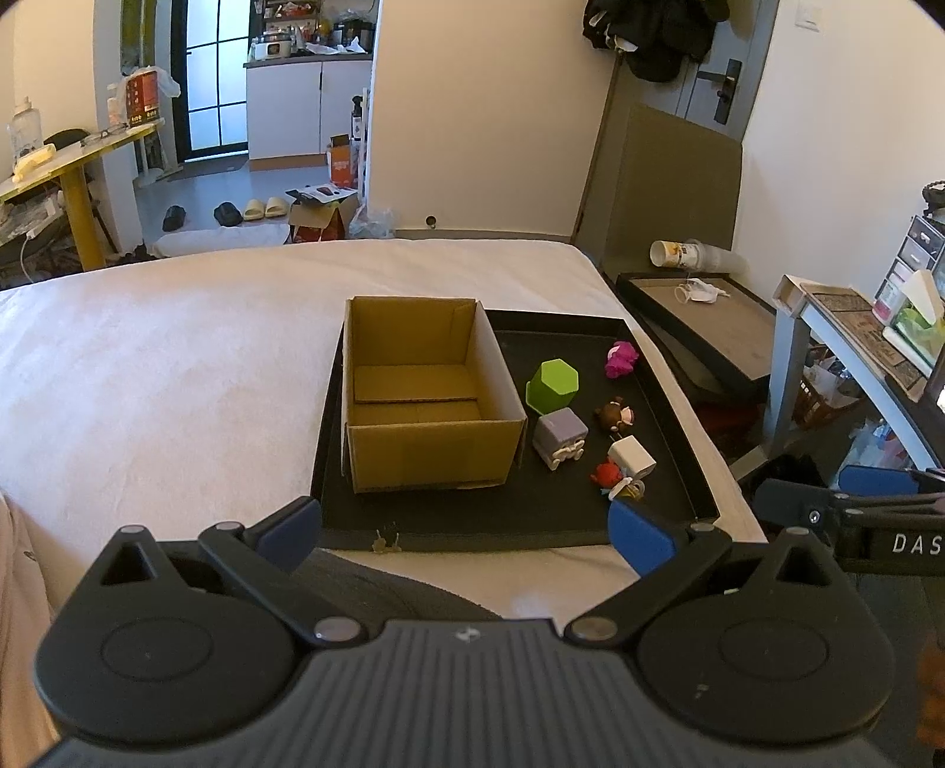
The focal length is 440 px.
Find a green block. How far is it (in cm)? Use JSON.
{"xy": [553, 387], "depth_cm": 49.5}
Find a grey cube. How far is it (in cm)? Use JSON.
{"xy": [559, 433], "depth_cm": 45.3}
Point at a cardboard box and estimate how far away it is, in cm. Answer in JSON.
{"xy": [431, 430], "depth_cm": 35.8}
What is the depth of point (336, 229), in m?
1.612
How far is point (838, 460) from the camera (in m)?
0.740
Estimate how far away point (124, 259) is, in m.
1.412
